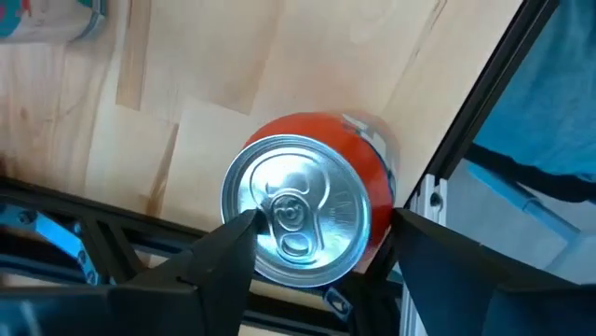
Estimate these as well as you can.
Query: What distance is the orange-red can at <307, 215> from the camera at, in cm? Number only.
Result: 10.2
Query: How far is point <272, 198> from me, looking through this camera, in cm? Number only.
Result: 10.4
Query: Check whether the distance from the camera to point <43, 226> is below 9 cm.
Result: No.
